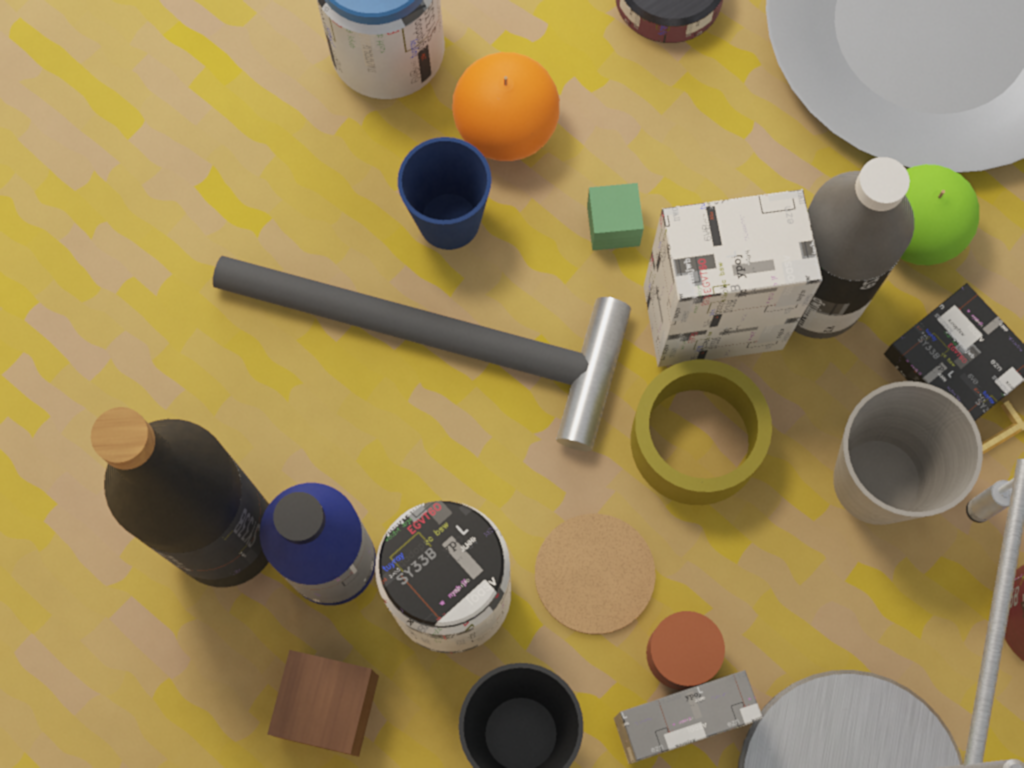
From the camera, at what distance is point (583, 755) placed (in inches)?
41.51

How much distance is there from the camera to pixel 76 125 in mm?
1183

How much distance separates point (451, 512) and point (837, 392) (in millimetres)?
330

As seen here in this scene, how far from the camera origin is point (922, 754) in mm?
1040

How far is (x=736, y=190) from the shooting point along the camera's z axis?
1166mm

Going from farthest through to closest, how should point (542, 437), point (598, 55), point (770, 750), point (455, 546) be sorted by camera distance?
1. point (598, 55)
2. point (542, 437)
3. point (770, 750)
4. point (455, 546)

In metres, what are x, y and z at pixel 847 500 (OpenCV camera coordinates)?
(0.233, 0.081, 1.068)

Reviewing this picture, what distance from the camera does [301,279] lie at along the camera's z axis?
44.26 inches

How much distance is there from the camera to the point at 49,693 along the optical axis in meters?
1.067

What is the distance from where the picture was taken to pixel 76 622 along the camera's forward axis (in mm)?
1080

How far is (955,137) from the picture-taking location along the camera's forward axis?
116.4cm

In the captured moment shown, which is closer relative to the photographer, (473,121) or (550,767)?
(550,767)

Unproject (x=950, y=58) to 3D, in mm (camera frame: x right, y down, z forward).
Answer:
(340, -252, 1190)

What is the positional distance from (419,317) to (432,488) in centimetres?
12.4

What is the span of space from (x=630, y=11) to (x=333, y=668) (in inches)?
21.34

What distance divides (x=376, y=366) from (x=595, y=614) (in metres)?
0.241

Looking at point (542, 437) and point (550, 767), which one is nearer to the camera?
point (550, 767)
